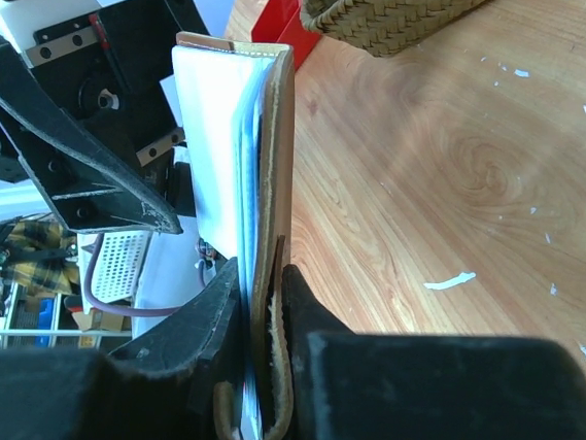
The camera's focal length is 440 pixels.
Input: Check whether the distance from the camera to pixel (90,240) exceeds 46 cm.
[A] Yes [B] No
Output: A
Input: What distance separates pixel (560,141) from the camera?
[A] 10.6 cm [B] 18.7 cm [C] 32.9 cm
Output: B
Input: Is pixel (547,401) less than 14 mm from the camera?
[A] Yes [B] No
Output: B
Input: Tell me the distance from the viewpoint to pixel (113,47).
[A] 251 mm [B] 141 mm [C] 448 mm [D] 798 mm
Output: A
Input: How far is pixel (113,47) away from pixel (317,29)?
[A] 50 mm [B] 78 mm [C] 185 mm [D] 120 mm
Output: D
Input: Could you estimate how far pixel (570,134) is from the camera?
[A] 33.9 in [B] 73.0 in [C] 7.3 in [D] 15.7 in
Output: C
